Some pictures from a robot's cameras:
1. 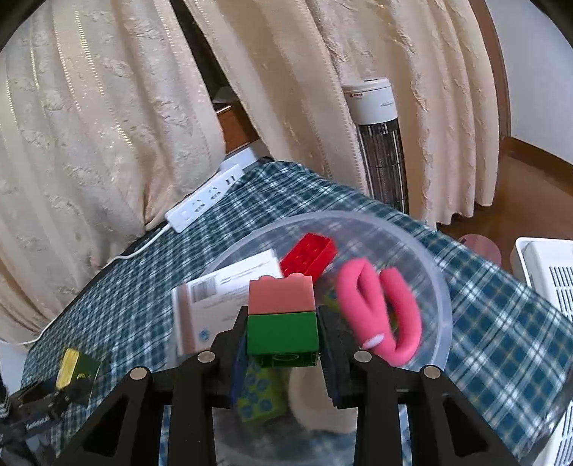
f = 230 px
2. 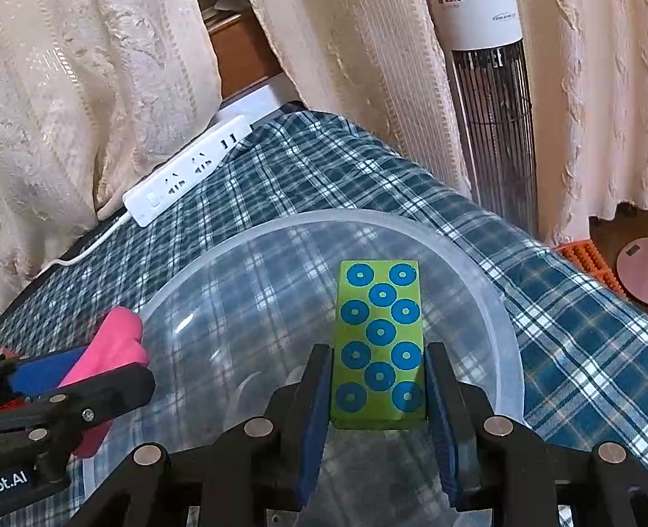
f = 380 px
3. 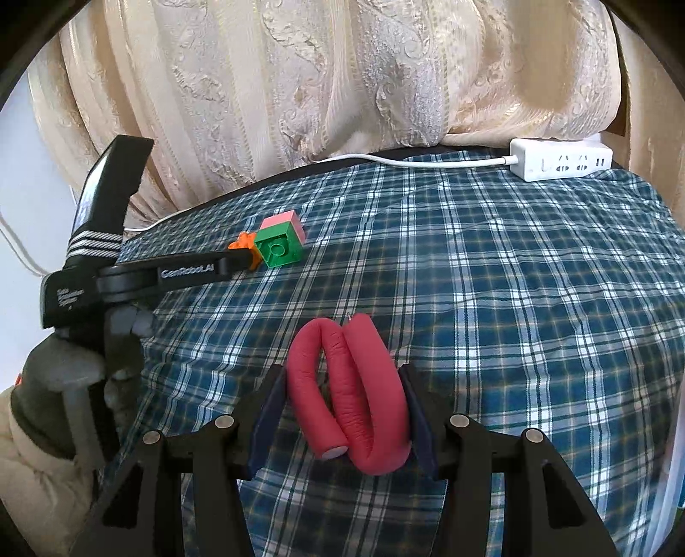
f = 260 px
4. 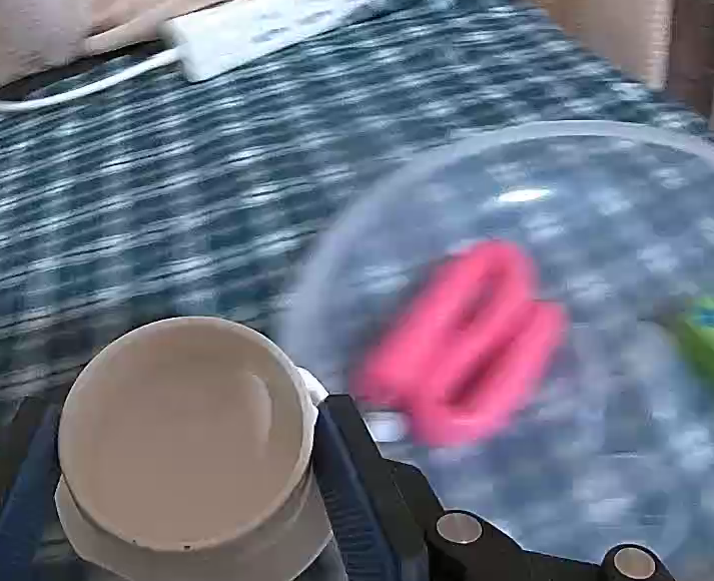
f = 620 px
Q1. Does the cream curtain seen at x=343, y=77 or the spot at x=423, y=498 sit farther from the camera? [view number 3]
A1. the cream curtain seen at x=343, y=77

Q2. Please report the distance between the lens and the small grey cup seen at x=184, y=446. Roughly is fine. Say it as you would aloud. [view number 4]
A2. four inches

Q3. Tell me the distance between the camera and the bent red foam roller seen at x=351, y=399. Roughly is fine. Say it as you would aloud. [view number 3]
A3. four inches

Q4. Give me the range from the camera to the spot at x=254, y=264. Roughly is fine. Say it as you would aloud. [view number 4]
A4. ten inches

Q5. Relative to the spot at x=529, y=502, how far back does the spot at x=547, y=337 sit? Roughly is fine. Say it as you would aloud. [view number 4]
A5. one inch

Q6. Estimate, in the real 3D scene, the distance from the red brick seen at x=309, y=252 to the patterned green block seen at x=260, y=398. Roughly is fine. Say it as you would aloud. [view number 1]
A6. five inches

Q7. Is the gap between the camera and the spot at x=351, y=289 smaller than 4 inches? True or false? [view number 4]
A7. false

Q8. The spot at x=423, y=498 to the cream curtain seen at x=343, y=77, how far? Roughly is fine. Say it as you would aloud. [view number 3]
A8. fifteen inches

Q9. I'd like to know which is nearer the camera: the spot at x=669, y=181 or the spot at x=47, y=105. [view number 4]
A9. the spot at x=669, y=181

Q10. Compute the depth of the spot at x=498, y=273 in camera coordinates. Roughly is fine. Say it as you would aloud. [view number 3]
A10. six inches

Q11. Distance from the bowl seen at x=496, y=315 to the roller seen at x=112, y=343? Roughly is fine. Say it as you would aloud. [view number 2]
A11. seven inches

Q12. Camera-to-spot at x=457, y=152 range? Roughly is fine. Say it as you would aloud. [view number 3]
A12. eleven inches

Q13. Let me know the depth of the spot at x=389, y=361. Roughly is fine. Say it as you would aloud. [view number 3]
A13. four inches

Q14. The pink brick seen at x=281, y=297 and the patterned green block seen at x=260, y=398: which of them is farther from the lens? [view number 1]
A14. the patterned green block

